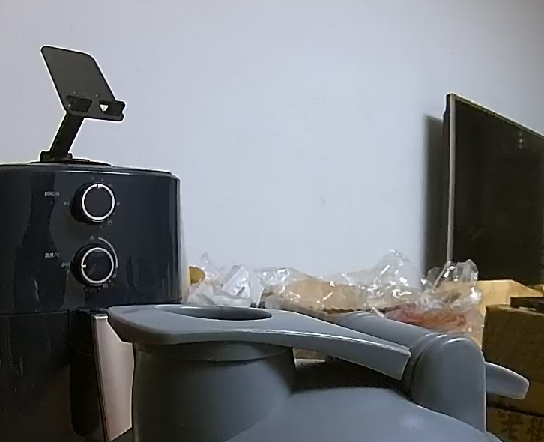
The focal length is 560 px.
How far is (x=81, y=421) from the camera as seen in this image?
1.555 feet

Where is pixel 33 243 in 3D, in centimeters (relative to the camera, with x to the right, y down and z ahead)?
(-21.5, 1.4, 47.3)

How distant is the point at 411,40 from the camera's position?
153.6 centimetres

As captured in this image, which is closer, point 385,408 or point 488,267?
point 385,408

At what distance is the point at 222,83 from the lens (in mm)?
1154

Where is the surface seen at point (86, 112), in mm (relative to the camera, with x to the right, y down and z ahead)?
(-184, -112, 529)

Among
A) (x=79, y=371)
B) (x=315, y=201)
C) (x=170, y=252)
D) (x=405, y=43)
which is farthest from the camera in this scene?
(x=405, y=43)

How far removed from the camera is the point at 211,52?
3.725ft

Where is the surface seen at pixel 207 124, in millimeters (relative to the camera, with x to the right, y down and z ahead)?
(-131, -199, 1132)

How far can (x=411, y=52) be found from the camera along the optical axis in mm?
1532

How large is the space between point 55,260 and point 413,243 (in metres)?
1.21

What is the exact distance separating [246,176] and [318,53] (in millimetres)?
375

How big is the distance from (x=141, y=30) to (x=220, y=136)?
0.28m

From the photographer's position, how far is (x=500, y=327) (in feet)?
1.58

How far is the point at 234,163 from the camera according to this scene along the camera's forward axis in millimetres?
1174

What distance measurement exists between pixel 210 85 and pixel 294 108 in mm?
229

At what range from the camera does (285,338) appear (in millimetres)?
97

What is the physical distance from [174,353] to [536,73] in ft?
7.51

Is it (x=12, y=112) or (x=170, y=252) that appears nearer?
(x=170, y=252)

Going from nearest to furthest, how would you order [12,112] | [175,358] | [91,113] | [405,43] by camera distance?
1. [175,358]
2. [91,113]
3. [12,112]
4. [405,43]

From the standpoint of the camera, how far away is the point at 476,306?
2.082 ft

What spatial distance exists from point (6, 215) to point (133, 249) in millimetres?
131

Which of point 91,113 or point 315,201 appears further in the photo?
point 315,201
